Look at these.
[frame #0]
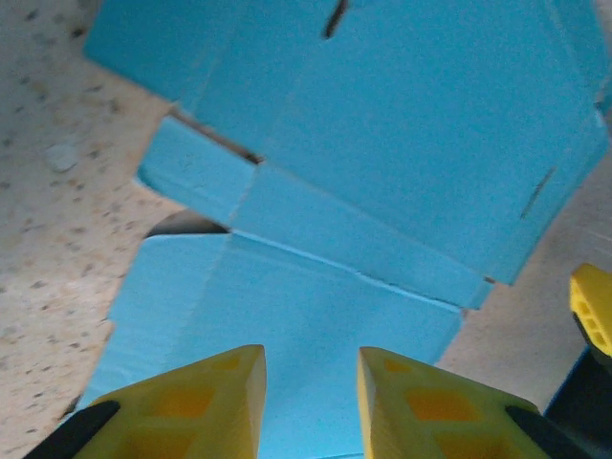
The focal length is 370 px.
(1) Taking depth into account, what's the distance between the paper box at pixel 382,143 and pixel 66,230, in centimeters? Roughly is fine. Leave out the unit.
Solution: 12
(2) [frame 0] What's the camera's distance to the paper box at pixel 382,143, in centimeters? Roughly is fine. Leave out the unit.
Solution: 16
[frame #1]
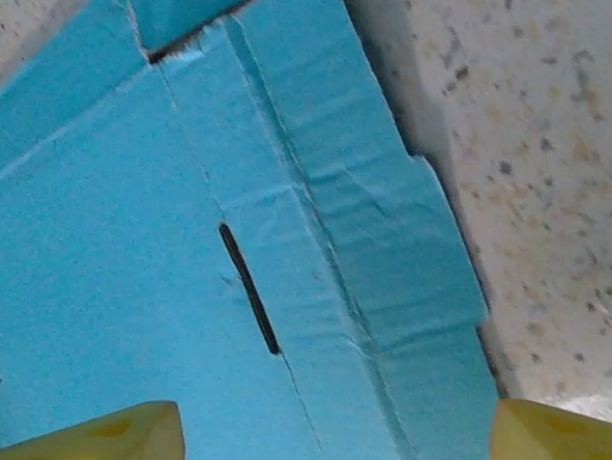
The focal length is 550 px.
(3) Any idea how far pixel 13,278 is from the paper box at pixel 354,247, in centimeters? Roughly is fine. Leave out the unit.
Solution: 18
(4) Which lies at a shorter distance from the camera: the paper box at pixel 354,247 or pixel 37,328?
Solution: paper box at pixel 354,247
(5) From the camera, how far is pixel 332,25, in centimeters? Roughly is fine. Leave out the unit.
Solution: 11
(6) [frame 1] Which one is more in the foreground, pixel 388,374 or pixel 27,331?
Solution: pixel 388,374
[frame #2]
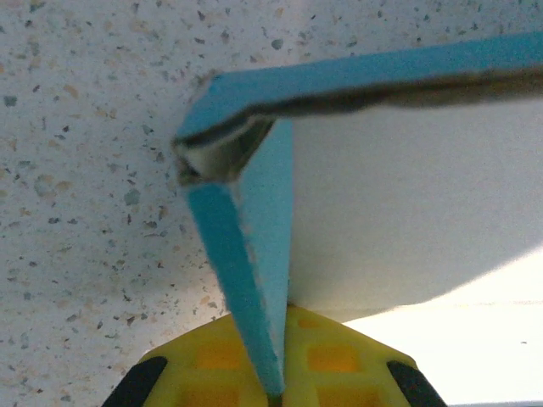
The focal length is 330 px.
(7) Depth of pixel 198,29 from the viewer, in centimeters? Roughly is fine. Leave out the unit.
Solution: 9
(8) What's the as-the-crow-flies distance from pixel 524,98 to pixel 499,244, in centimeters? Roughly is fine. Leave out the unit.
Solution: 5
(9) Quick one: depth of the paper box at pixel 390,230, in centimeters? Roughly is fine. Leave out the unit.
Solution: 10
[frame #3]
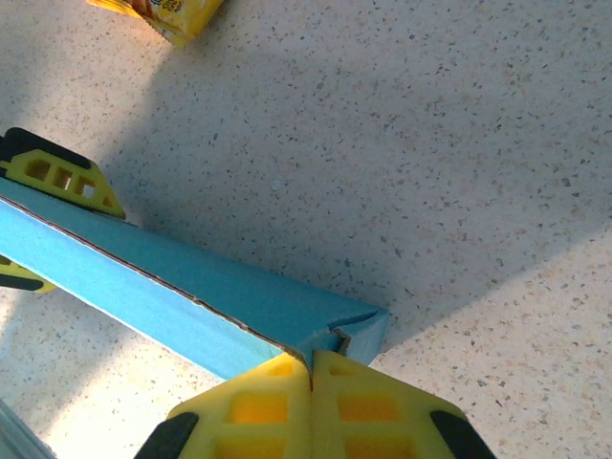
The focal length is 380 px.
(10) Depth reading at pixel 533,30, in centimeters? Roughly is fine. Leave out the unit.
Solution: 20
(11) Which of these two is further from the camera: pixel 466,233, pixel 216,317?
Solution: pixel 466,233
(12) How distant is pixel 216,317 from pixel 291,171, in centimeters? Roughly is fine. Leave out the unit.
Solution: 17
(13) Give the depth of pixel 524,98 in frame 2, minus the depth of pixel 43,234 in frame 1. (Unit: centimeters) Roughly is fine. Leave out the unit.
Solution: -12
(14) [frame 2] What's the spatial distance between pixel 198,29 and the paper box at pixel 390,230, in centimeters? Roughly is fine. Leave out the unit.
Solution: 8
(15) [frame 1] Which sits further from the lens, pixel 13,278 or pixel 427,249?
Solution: pixel 13,278
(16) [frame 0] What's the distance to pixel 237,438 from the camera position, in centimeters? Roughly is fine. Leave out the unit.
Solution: 6
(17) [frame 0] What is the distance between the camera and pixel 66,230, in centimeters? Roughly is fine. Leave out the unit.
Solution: 11
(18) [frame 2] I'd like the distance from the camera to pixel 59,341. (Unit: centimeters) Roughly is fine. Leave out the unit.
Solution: 10
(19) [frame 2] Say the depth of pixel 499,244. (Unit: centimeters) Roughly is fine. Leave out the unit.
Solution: 11
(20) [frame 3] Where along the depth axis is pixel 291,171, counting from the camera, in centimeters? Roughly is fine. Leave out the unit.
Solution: 25
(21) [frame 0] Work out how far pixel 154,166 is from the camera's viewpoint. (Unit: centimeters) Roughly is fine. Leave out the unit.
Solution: 12
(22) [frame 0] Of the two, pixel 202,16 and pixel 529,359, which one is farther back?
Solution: pixel 529,359
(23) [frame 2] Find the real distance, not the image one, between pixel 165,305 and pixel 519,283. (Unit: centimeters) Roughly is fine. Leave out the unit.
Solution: 13
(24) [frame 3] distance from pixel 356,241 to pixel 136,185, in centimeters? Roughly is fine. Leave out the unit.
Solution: 19
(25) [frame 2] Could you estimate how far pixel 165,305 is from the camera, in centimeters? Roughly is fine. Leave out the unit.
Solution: 11
